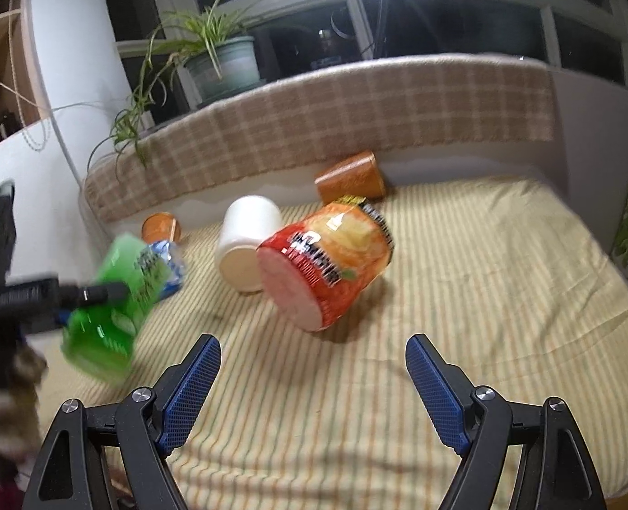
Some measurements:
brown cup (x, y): (350,179)
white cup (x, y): (246,243)
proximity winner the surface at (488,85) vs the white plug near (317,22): no white plug visible
